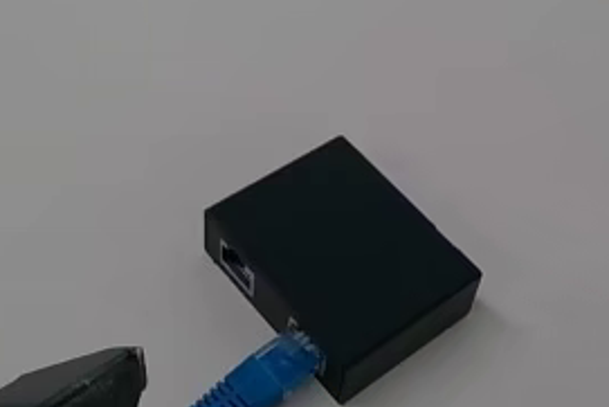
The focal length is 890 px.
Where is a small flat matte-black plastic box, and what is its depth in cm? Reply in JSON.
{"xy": [344, 293], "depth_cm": 19.4}
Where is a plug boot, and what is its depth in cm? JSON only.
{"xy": [248, 387], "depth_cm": 18.5}
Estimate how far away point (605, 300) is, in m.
0.223
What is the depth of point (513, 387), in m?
0.206
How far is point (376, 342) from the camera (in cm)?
18.8
